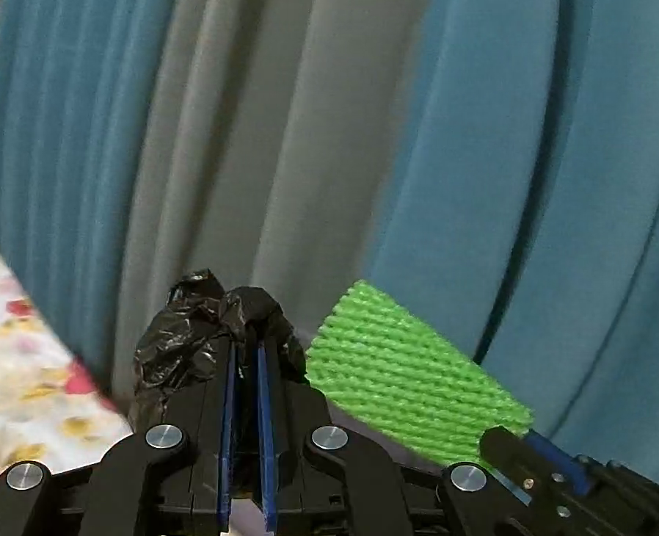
distance from camera to the surface at (4, 25): 31.3 inches
distant one of the surface at (12, 400), the surface at (299, 184): the surface at (299, 184)
real distance the surface at (12, 400) to the surface at (44, 238): 21.5 inches
range to the surface at (494, 29): 13.2 inches
camera-nearest of the surface at (44, 238) and the surface at (522, 183): the surface at (522, 183)
depth of the surface at (458, 51): 14.1 inches
